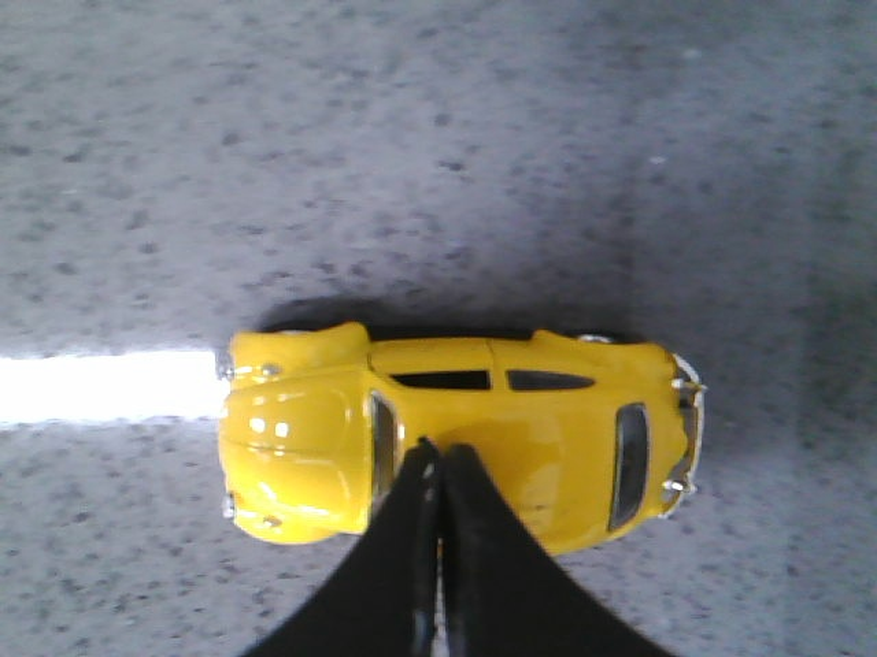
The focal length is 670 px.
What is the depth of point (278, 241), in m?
0.16
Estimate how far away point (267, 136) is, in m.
0.15
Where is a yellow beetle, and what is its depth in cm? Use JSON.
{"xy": [583, 424], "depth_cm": 13.2}
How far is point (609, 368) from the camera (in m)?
0.14
